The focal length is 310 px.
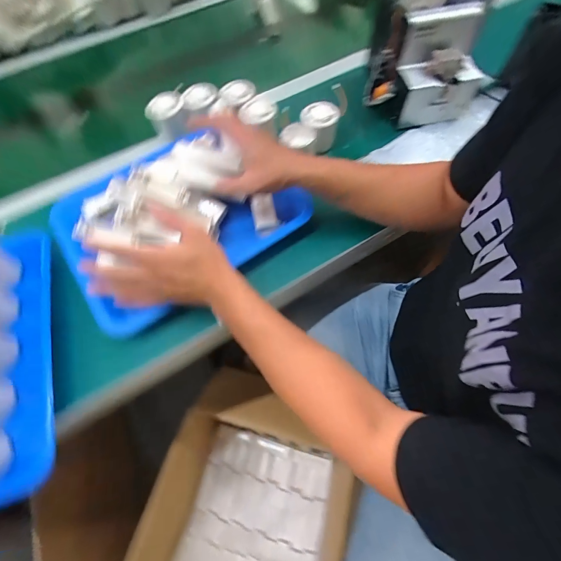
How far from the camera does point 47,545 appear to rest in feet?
1.90

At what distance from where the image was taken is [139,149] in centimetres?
56.4

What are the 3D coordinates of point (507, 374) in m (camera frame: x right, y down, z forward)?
(0.156, 0.065, 0.210)

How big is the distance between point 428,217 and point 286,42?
558 millimetres

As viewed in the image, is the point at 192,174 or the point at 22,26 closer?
the point at 192,174

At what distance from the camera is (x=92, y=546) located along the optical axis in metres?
0.62

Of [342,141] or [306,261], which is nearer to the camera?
[306,261]

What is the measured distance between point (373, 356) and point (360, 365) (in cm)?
2.8

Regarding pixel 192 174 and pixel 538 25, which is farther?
pixel 538 25

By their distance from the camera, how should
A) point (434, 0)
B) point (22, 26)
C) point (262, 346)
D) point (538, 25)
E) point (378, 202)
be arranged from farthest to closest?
point (22, 26) > point (538, 25) > point (434, 0) > point (378, 202) > point (262, 346)

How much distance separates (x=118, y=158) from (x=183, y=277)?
34.1 cm

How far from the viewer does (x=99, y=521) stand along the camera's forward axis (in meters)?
0.65

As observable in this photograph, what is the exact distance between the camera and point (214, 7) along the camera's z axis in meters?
0.77

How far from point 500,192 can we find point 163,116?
19.52 inches

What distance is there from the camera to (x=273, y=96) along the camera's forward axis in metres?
0.58

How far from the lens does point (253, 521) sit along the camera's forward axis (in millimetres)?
745

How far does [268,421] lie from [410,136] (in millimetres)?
605

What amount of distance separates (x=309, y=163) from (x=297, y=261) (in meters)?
0.15

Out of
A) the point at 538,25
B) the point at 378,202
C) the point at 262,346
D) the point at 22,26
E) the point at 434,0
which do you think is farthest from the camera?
the point at 22,26

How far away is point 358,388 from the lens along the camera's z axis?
31.1 cm

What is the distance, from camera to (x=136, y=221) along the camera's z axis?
420 millimetres

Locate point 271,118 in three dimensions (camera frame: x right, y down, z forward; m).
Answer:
(-0.015, -0.261, 0.490)

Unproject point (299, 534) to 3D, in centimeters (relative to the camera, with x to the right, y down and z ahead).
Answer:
(4.7, 61.2, 73.4)
